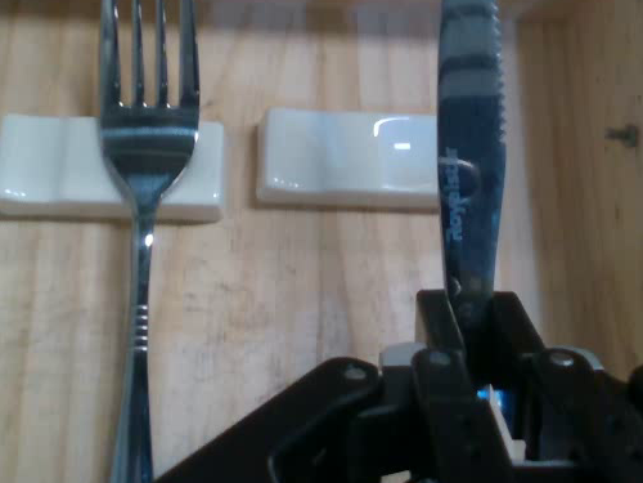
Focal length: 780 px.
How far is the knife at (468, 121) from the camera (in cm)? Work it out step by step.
True span: about 1.5 cm
Endpoints: (437, 121), (503, 121)
Span in pixels = 503 - 437 = 66 px
Depth = focal length * true span / span in pixels = 780 * 1.5 / 66 = 17.7 cm
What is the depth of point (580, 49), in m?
0.296
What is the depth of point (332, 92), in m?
0.293
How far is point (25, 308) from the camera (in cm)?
25.3
